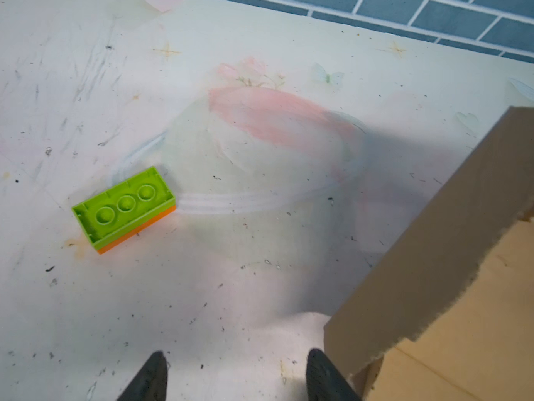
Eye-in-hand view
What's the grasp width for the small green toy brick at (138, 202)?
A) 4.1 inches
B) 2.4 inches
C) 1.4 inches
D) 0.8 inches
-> C
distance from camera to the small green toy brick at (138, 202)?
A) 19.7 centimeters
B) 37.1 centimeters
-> A
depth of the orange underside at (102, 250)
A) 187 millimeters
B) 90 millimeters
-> A
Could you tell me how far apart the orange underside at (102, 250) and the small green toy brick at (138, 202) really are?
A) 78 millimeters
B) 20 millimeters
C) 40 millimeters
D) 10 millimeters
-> C
